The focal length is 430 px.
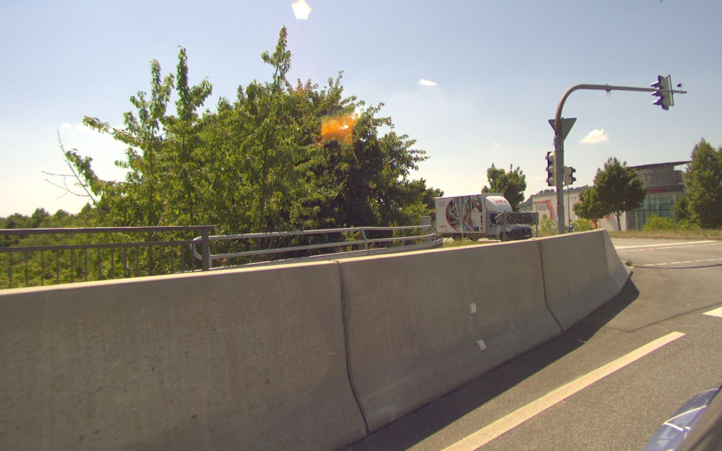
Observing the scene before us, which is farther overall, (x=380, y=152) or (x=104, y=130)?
(x=380, y=152)

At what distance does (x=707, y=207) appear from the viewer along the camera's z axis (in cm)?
4072

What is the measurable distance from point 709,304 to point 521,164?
4788 centimetres

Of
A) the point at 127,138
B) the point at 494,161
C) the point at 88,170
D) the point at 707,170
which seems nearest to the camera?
the point at 127,138

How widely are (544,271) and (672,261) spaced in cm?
1016

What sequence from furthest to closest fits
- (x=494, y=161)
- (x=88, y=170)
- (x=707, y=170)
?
1. (x=494, y=161)
2. (x=707, y=170)
3. (x=88, y=170)

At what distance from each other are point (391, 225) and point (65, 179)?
763 centimetres

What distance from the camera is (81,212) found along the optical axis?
6.72 m

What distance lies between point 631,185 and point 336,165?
148ft

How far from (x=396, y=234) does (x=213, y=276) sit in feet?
22.6

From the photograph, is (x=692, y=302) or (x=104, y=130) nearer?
(x=104, y=130)

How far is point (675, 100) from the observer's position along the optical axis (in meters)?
17.9

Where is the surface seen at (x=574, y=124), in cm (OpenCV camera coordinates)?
(686, -316, 1412)

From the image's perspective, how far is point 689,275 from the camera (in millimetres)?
10087

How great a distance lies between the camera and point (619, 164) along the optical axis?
48.1 meters

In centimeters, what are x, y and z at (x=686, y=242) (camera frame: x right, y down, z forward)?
(1607, 79, 2220)

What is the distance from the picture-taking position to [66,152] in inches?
239

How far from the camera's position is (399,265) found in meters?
10.7

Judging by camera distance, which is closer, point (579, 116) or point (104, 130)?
point (104, 130)

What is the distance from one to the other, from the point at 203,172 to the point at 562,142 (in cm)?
1127

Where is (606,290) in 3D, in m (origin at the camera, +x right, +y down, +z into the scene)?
(4.08, 1.04, 7.42)

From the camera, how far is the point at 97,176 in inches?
285

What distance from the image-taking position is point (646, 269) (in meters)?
11.1
